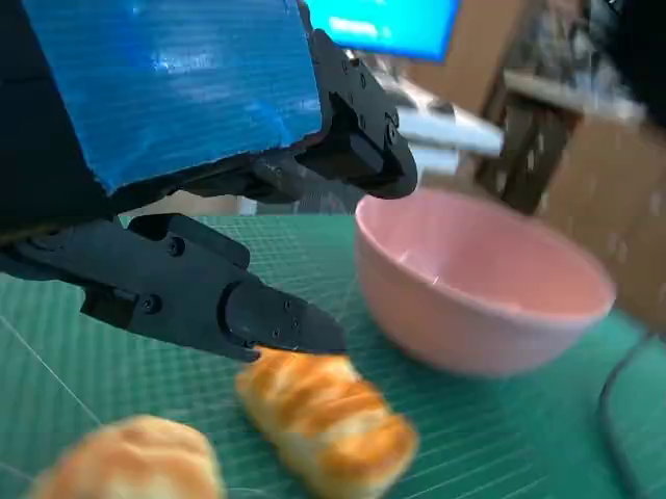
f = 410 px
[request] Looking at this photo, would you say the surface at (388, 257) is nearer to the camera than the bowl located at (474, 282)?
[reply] yes
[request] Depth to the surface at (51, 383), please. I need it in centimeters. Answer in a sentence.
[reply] From the lens, the surface at (51, 383) is about 23.2 cm away.
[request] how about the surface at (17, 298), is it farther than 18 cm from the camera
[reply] yes
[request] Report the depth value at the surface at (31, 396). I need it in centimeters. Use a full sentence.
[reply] The camera's distance to the surface at (31, 396) comes out to 22.1 cm.
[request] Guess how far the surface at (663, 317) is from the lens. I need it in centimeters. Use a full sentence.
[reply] The camera's distance to the surface at (663, 317) comes out to 180.8 cm.
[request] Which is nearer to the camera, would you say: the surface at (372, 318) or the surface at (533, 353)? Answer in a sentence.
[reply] Checking the surface at (372, 318) against the surface at (533, 353), the one with less depth is the surface at (533, 353).
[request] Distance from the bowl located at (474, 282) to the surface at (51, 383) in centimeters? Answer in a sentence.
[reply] The segment joining the surface at (51, 383) and the bowl located at (474, 282) has a length of 33.5 cm.
